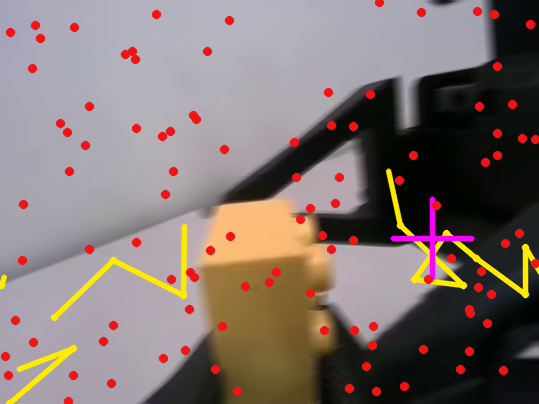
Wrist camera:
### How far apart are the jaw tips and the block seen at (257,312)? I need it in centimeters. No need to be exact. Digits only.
4

